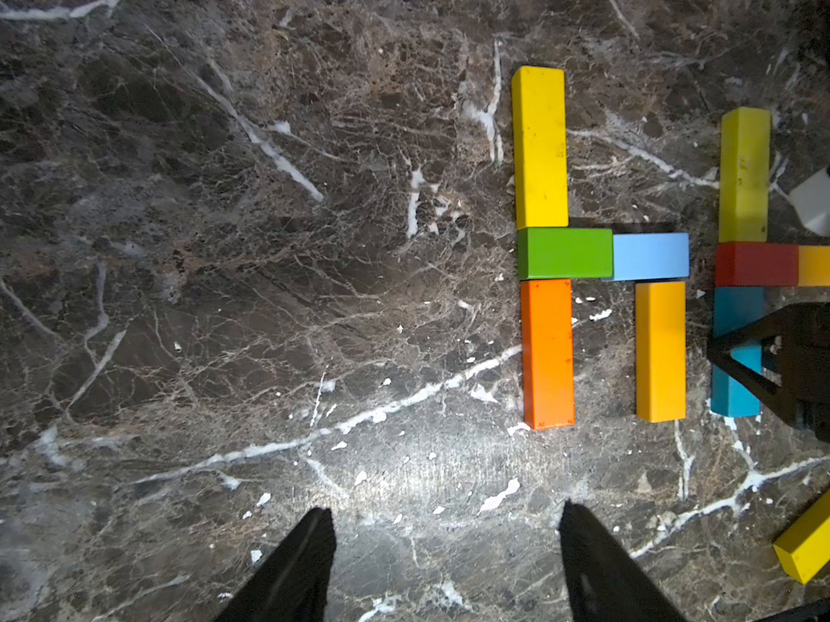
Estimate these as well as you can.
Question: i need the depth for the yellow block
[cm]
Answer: around 22.4 cm

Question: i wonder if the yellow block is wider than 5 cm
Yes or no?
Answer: no

